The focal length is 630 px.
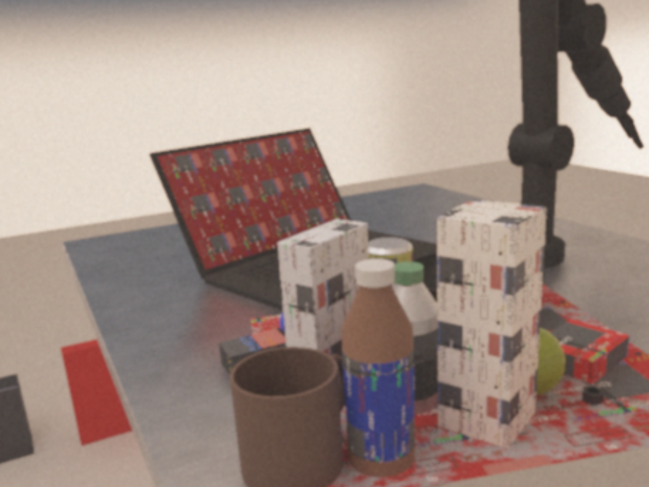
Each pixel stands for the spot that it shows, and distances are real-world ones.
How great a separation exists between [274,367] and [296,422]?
0.09 metres

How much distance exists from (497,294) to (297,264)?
187mm

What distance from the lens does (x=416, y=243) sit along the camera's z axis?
1098 millimetres

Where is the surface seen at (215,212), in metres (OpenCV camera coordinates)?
(-0.180, -0.051, 1.047)

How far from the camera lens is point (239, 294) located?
3.061 ft

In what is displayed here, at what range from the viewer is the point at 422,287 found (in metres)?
0.58

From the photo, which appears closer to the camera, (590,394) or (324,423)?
(324,423)

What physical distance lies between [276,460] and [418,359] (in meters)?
0.17

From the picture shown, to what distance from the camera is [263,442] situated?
0.48 meters

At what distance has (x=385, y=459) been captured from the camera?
0.51 meters

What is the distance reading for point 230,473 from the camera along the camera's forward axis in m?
0.53

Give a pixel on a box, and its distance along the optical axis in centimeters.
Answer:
(489, 317), 51.4 centimeters

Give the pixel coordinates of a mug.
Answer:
[293,426]

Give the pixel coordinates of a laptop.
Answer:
[252, 206]

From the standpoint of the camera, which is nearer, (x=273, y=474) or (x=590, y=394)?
(x=273, y=474)

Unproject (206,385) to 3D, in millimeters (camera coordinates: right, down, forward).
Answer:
(-128, 154, 681)

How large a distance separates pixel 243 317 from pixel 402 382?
40.3 centimetres

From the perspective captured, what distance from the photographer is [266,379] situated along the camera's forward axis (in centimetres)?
55.2

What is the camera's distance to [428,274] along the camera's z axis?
877 mm
